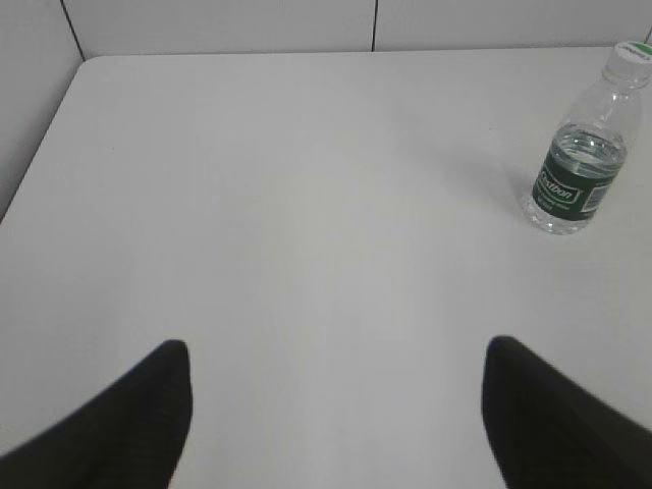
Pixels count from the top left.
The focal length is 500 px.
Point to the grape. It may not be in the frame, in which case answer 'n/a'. n/a
Locate the bottle with one point. It may not be in the frame, in which case answer 'n/a'. (x=580, y=152)
Locate the table with one point. It may not be in the frame, in which case answer 'n/a'. (x=41, y=152)
